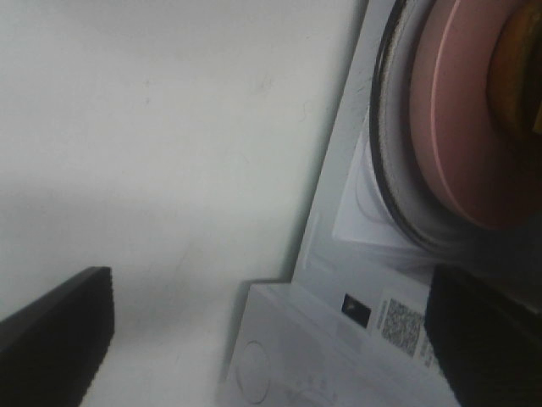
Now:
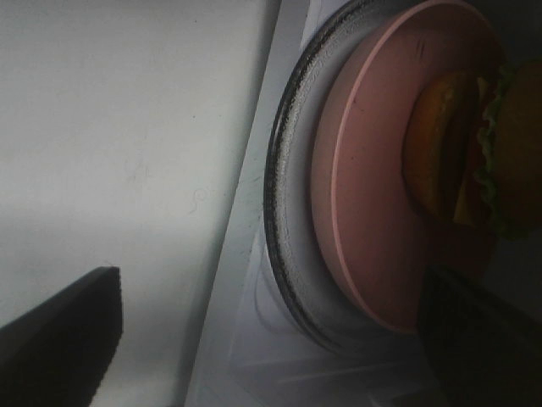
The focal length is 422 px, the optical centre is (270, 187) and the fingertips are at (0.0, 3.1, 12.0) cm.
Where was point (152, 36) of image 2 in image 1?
out of view
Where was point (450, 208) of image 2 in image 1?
[530, 117]
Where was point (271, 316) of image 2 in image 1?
[367, 207]
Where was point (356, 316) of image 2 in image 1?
[439, 222]
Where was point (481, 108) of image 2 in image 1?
out of view
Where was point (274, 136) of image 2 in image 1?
[381, 50]
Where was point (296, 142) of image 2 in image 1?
[399, 56]
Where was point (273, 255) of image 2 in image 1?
[374, 149]
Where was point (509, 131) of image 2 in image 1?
out of view
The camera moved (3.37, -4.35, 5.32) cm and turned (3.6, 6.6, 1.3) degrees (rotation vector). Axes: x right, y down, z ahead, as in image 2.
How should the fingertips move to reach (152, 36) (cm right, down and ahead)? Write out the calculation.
In image 1: out of view, so can't triangulate
Estimated depth ≈ 22.8 cm
Right of the camera = (x − centre x) × depth ÷ focal length = (152 − 270) × 22.8 ÷ 422 = -6.4 cm
Down from the camera = (y − centre y) × depth ÷ focal length = (36 − 187) × 22.8 ÷ 422 = -8.2 cm
Offset = (right, down, depth) − fingertips = (-6.4, -8.2, 22.8) − (0.0, 3.1, 12.0) = (-6.4, -11.3, 10.8) cm
Would closing now pinch that exact spot? no
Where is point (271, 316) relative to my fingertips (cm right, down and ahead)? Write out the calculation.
In image 1: (367, 207)
Lens distortion: small
Without the rotation = (367, 207) rotated by (-3.6, -6.6, -1.3) degrees = (318, 231)
Shift in y = 231 − 316 = -85 px
Pixels from centre = 231 − 187 = 44 px
Depth = (focal length × move down − pixels from centre × move ahead) ÷ shift = (422 × (-4.35) − 44 × 5.32) ÷ (-85) = (-1835.7 − 234.08) ÷ (-85) = -2069.78 ÷ (-85) = 24.4 cm
Right of the camera = (x − centre x) × depth ÷ focal length = (271 − 270) × 24.4 ÷ 422 = 0.1 cm
Down from the camera = (y − centre y) × depth ÷ focal length = (316 − 187) × 24.4 ÷ 422 = 7.5 cm
Offset = (right, down, depth) − fingertips = (0.1, 7.5, 24.4) − (0.0, 3.1, 12.0) = (0.1, 4.4, 12.4) cm
Would closing now pinch that exact spot? no
